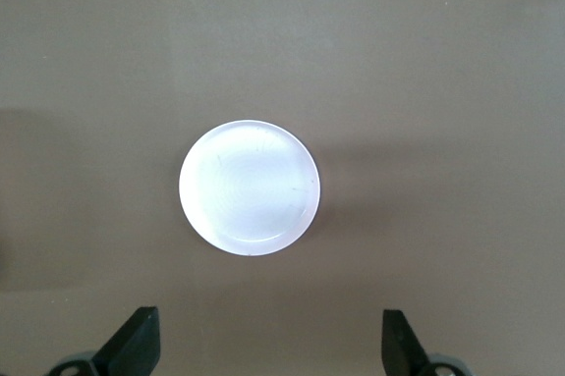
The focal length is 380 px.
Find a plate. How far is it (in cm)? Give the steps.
Pixel: (249, 174)
Opposite edges: (179, 187), (319, 187)
Size in pixels = 319 - 179 = 140 px
Physical size ~ 18.6 cm
Distance = focal length * physical size / size in pixels = 380 * 18.6 / 140 = 50.5 cm
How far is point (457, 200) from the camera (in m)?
0.532
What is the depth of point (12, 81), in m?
0.482
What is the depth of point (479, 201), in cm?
53.3
